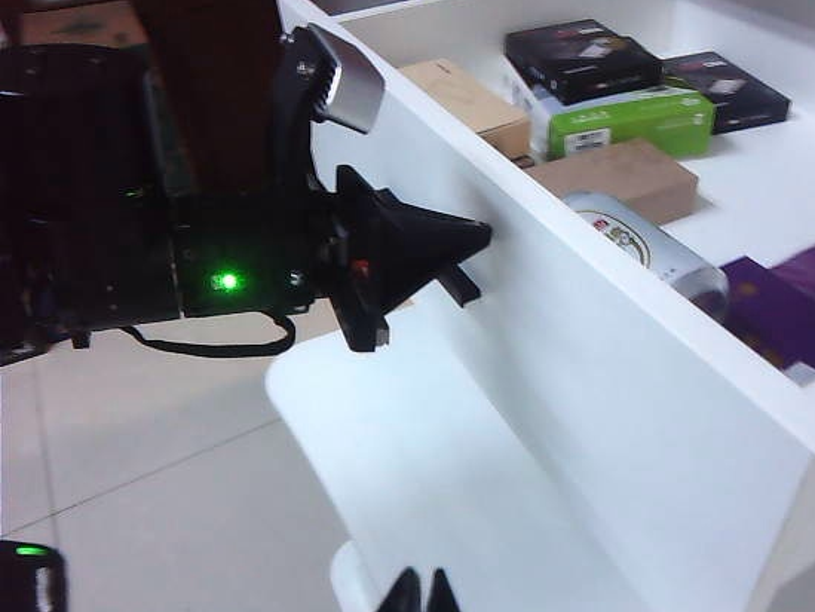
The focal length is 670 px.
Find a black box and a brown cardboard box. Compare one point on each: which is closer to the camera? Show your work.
Black box: pixel (579, 60), depth ~ 61.1 cm
Brown cardboard box: pixel (502, 124), depth ~ 53.1 cm
Depths: 53.1 < 61.1
Answer: brown cardboard box
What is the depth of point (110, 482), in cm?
152.7
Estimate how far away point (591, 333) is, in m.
0.317
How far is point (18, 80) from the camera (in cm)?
23.5
